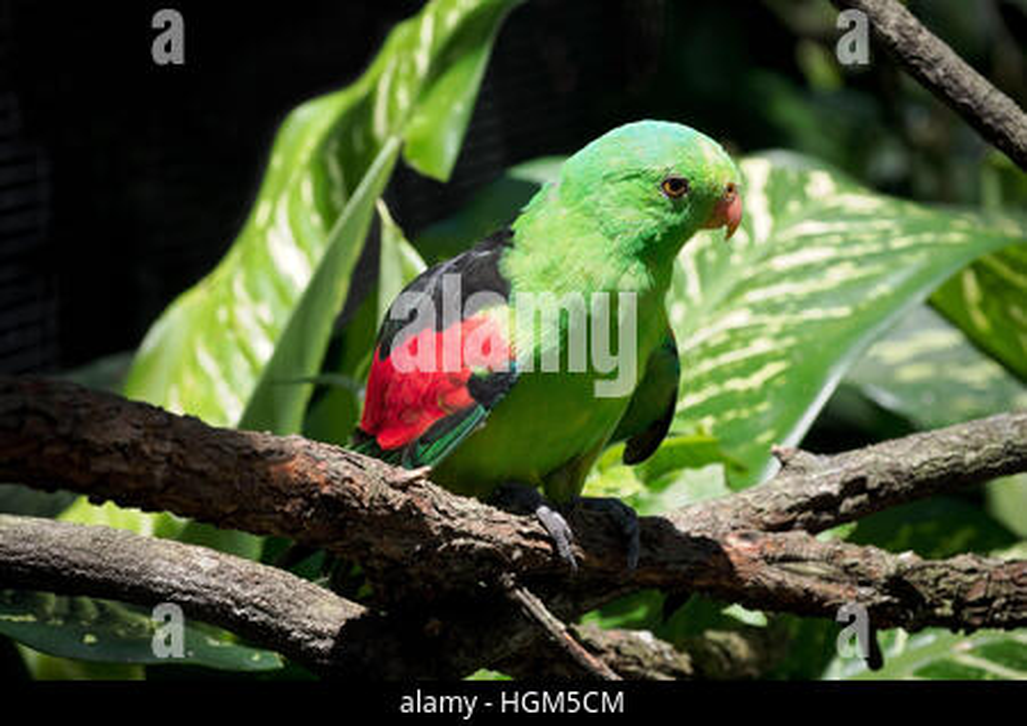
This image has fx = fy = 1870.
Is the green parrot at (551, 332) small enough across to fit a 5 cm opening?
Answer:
No
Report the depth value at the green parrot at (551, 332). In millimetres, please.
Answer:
Roughly 775 mm.
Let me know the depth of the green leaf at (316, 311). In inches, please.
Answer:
I'd say 37.9 in.
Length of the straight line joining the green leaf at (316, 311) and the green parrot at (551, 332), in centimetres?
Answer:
Looks like 22.3 cm.
